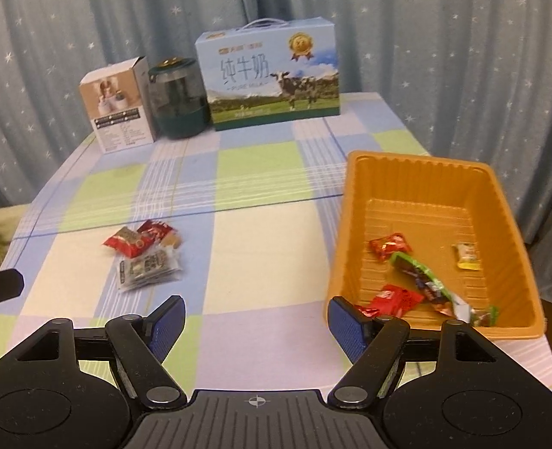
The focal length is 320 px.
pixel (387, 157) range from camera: 0.416 metres
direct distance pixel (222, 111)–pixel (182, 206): 0.257 metres
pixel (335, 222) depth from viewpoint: 0.429 metres
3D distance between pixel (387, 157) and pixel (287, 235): 0.174 metres
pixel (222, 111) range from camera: 0.630 metres
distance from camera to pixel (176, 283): 0.376 metres
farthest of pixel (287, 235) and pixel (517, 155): Pixel (517, 155)
